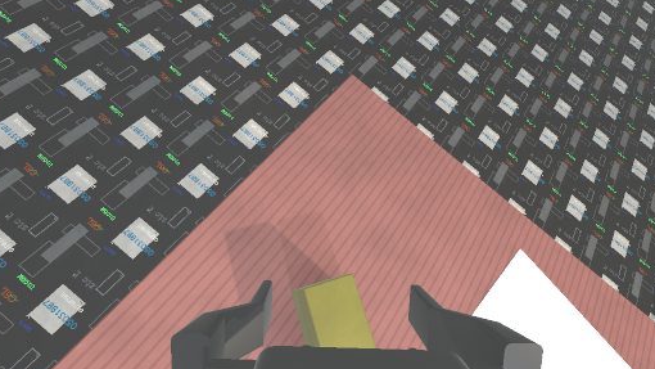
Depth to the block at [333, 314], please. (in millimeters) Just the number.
249
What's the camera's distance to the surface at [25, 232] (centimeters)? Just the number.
101.5
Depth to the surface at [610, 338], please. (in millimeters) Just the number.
402
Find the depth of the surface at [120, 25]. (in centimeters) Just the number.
143.4
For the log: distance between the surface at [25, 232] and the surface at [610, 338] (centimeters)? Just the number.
161.4
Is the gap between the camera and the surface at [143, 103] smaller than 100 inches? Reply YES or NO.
YES
